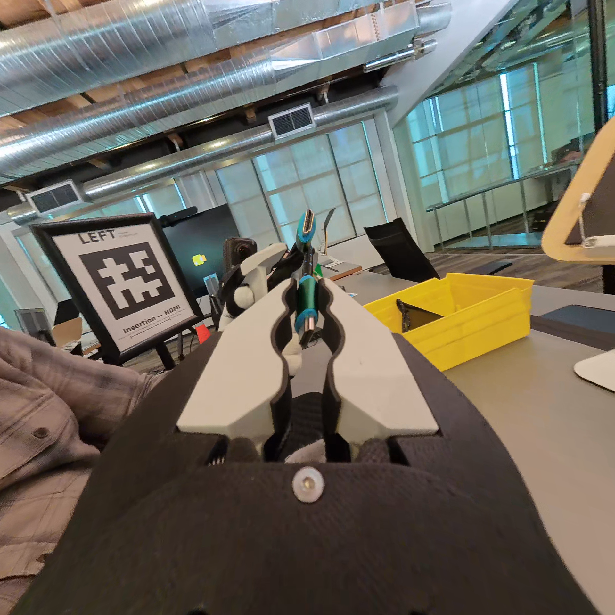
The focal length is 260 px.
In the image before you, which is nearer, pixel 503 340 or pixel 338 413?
pixel 338 413

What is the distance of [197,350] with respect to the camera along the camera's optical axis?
0.281 feet

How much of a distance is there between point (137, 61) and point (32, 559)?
3162mm

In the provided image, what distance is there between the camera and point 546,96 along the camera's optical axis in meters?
4.636

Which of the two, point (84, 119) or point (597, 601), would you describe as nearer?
point (597, 601)

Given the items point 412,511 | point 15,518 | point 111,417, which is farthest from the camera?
point 111,417

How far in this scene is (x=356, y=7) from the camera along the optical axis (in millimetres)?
2353

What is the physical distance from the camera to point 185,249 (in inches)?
143.12

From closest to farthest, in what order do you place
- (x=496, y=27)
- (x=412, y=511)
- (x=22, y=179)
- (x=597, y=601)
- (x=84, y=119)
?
(x=412, y=511), (x=597, y=601), (x=84, y=119), (x=496, y=27), (x=22, y=179)

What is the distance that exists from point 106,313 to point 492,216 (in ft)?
19.710

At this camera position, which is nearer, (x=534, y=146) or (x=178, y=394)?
(x=178, y=394)

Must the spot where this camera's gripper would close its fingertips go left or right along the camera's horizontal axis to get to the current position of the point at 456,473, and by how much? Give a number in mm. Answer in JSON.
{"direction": "right", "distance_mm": 31}

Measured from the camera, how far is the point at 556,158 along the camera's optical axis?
4.447m

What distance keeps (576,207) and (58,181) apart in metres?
5.894

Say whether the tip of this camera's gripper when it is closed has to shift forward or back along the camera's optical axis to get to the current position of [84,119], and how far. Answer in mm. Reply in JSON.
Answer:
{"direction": "forward", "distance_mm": 2460}

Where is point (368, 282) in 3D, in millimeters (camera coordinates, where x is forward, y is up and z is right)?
(1545, 147, 365)

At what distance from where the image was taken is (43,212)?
3.832 metres

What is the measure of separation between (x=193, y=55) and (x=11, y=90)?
4.665ft

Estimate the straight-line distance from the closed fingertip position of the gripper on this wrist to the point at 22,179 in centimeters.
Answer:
567.1

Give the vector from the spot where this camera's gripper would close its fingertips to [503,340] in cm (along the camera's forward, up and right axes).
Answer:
(30.3, -7.3, 34.5)

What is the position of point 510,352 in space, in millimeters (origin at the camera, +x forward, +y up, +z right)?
(443, -77, 348)

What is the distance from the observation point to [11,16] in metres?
2.091

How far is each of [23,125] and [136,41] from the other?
2034mm

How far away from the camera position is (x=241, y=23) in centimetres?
213.8

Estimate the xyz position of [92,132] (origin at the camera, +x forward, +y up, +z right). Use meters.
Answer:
(2.687, 1.826, -2.237)

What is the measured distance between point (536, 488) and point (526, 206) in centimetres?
598.9

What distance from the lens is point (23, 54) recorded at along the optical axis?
1845 mm
